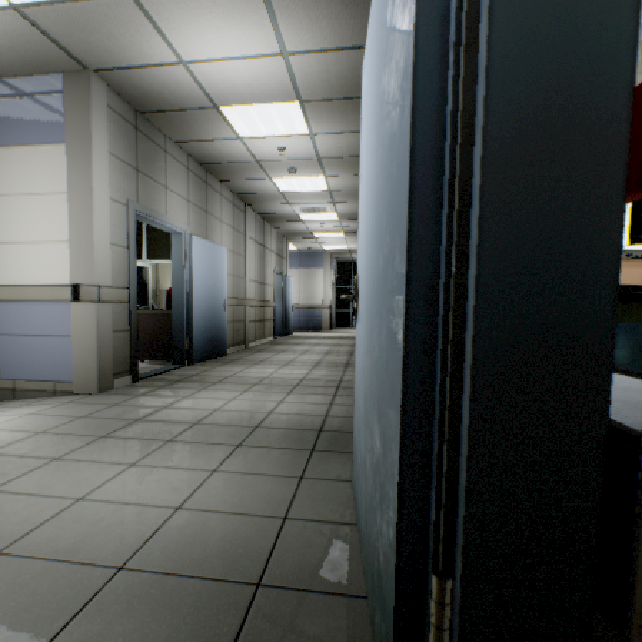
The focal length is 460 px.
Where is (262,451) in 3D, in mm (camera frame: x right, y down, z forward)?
(-389, 854, 2904)

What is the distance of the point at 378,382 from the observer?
4.05 feet

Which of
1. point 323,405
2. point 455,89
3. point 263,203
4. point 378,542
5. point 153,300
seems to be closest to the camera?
point 455,89

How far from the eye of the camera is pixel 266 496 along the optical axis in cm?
218

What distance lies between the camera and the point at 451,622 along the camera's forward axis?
0.80m

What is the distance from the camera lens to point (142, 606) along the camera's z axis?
132cm

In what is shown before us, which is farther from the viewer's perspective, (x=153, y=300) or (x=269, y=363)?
(x=153, y=300)

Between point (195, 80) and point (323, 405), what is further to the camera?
point (195, 80)

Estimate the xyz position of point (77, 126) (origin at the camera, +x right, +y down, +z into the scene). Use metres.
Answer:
(-2.49, -1.97, 4.62)

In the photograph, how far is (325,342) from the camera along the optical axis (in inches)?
509

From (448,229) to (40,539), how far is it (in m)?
1.88

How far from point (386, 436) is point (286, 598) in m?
0.77

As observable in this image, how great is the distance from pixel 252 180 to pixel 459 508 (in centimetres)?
850

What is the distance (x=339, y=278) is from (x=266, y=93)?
17.2 metres

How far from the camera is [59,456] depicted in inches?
104

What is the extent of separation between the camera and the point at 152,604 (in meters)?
1.33

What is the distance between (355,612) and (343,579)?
6.7 inches

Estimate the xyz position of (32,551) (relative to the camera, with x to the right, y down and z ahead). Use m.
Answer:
(-1.09, 0.87, 1.59)

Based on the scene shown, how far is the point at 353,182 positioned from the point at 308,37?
4.67 metres

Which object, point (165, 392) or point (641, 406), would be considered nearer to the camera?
point (641, 406)

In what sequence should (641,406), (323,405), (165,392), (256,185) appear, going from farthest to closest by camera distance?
(256,185), (165,392), (323,405), (641,406)

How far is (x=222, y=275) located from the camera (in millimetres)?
8236

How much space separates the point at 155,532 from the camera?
1778 mm
